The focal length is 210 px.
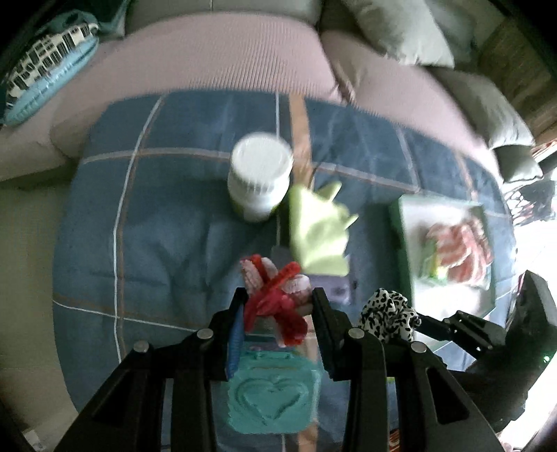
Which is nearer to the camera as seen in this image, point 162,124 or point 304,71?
point 162,124

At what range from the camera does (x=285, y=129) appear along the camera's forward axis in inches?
10.72

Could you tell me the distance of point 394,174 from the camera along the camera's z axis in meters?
0.289

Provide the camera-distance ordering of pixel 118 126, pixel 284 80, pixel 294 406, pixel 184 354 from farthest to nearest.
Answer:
pixel 284 80, pixel 118 126, pixel 294 406, pixel 184 354

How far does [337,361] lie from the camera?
0.222ft

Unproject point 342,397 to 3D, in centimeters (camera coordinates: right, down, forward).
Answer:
(8.3, 20.1, 20.8)

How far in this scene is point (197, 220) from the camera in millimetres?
227

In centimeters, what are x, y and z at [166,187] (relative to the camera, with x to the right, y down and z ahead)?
(-13.2, -6.2, 22.5)

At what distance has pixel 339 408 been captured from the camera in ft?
0.665

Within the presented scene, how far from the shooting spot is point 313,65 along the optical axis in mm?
352

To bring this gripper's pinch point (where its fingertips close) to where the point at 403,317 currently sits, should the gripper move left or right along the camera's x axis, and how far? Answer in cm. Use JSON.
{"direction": "right", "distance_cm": 10.9}

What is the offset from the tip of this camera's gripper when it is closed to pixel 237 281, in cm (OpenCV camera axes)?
(-4.2, 1.1, 9.2)

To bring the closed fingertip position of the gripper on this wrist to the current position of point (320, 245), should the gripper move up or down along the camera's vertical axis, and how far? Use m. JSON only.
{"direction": "up", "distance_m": 0.028}

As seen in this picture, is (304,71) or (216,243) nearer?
(216,243)

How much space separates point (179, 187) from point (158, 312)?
14.5 cm

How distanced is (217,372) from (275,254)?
17.7 centimetres

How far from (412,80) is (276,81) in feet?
1.402

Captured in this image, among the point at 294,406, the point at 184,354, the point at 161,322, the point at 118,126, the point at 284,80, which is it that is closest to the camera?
the point at 184,354

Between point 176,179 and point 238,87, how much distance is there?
214 mm

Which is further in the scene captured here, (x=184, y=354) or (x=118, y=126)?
(x=118, y=126)

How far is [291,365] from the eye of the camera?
0.471ft

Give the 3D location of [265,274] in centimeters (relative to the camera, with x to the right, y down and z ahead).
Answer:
(-0.6, 1.9, 11.3)

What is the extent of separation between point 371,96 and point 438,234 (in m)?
0.324

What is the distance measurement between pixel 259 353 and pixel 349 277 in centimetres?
14.5

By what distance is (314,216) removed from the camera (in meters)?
0.220

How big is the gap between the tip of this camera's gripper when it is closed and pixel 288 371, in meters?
0.068

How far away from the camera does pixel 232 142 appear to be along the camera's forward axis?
0.256 metres
